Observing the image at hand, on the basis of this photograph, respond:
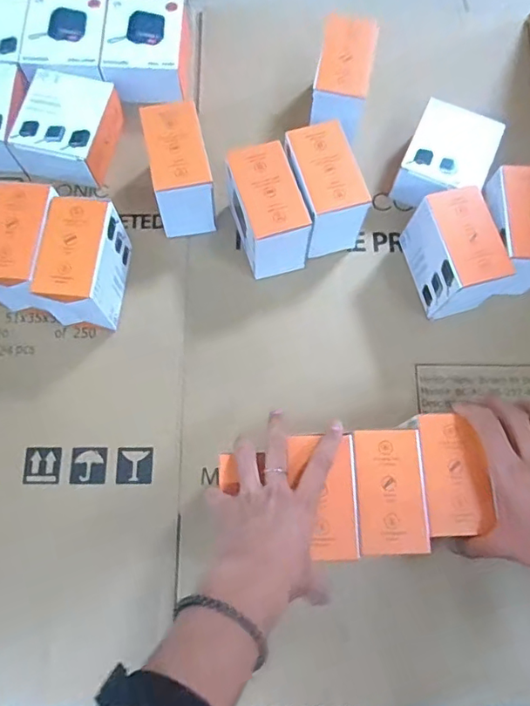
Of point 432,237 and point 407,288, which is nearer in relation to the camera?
point 432,237

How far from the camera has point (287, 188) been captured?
559mm

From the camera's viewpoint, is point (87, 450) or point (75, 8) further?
point (75, 8)

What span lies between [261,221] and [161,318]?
17.2cm

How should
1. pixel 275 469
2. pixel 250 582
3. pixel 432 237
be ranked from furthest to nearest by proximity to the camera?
1. pixel 432 237
2. pixel 275 469
3. pixel 250 582

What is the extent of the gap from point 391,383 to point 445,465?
143 mm

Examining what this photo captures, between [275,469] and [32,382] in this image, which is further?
[32,382]

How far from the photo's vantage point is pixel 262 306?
637 mm

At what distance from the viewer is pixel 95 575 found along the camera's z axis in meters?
0.539

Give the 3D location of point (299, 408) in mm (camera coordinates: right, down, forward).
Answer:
(41, 65, 611)

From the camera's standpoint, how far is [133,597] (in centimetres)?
53.6

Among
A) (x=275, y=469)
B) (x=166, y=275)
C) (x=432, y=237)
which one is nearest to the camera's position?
(x=275, y=469)

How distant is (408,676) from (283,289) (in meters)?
0.444

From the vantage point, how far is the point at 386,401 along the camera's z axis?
596 millimetres

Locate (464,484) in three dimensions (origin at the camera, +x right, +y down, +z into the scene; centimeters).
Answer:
(18.3, 12.0, 47.4)

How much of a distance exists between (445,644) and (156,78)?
0.740 metres

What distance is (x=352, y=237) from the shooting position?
62.5 cm

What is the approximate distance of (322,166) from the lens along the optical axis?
1.847ft

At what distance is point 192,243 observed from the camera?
25.39 inches

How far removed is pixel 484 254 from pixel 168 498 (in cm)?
42.6

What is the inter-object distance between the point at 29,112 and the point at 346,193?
1.305ft

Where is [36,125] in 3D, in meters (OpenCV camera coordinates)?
(-0.274, -0.272, 0.620)

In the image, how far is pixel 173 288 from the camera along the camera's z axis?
63.1 centimetres
